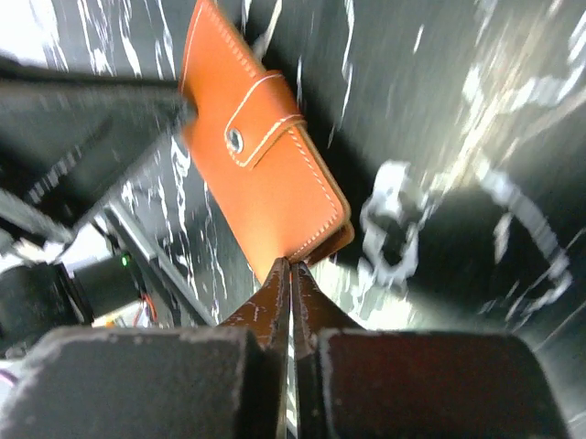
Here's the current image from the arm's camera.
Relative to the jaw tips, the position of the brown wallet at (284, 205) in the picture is higher.
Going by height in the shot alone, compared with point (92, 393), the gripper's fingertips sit higher.
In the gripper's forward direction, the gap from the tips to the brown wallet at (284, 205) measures 1.0 cm.
